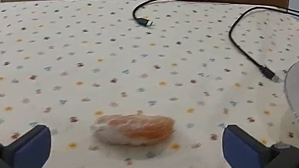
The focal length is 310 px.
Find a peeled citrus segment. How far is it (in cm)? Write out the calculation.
Location: (134, 129)
Endpoints: (91, 130), (174, 130)
Apparent span = 174 - 91 = 83 px
Real span ≈ 7.3 cm
Depth = focal length × real span / apparent span = 310 × 7.3 / 83 = 27.3 cm
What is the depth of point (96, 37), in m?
0.421
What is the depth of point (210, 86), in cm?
34.7
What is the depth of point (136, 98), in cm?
32.1
